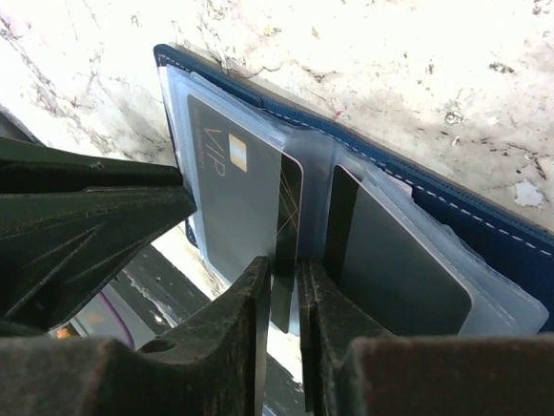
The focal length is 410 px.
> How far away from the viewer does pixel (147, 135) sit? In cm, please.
20.8 centimeters
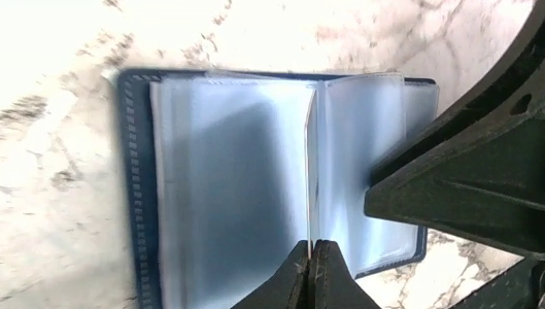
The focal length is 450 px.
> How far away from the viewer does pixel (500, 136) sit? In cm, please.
16.3 centimeters
